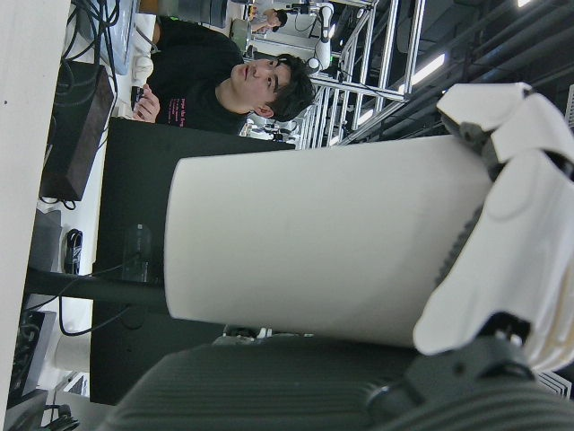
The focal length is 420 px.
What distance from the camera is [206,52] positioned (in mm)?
1411

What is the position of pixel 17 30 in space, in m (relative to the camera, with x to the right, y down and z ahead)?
(-0.288, -0.201, 0.440)

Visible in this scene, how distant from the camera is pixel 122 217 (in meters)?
0.720

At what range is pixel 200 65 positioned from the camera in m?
1.395

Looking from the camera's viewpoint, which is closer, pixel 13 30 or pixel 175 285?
pixel 175 285

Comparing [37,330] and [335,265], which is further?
[37,330]

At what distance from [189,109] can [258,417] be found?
1379 mm

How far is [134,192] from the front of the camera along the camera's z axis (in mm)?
714

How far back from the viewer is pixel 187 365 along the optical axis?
0.352 ft

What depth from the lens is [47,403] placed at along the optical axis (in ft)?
2.800

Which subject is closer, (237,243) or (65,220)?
(237,243)

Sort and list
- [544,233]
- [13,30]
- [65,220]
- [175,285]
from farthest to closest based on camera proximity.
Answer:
[65,220] > [13,30] > [175,285] > [544,233]

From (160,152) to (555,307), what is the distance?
676 millimetres

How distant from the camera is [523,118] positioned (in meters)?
0.102

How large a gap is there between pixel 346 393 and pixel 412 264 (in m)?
0.041

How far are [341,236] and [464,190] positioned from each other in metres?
0.036

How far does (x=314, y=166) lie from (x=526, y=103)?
59mm

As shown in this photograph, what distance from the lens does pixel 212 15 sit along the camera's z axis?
0.998m

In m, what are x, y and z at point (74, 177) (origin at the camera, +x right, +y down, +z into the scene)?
(-0.334, -0.064, 0.651)

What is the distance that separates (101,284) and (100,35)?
40.3 cm

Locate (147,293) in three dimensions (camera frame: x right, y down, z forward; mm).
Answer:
(-220, 117, 653)

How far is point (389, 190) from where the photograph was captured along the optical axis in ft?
0.390

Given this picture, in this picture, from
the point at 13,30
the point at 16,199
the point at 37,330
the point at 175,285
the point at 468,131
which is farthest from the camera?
the point at 37,330
